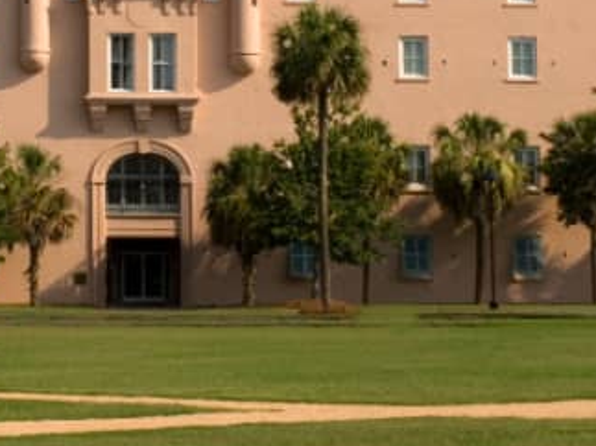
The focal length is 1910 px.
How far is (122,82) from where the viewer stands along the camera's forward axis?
65691 millimetres

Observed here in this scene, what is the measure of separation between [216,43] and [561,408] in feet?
148

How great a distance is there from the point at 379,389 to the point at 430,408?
2.52 m

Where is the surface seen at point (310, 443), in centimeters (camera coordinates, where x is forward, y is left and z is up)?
(1859, -12, -212)

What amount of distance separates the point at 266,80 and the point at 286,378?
1584 inches

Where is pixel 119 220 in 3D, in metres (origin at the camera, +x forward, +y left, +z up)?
(65.75, 6.16, 0.09)

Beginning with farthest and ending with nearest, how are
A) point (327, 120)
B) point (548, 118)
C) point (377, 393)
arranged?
point (548, 118)
point (327, 120)
point (377, 393)

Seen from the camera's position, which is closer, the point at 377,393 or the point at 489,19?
the point at 377,393

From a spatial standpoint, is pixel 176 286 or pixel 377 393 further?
pixel 176 286

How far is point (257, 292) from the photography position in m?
66.0

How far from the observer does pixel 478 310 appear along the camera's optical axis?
57915mm

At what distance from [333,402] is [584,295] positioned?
44.9m

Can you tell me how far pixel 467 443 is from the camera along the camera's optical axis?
18657 mm

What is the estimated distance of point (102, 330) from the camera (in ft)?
141

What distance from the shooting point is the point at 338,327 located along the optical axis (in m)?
45.5

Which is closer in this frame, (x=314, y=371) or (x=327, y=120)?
(x=314, y=371)

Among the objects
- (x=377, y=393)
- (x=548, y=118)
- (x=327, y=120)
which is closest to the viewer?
(x=377, y=393)

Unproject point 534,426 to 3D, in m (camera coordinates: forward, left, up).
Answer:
(20.31, -2.45, -2.11)

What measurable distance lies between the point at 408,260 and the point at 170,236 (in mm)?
8292

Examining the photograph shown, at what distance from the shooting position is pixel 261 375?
27.6m

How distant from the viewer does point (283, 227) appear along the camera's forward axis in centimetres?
6098

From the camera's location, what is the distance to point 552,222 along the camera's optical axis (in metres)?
67.4

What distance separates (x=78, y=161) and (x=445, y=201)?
12607 mm
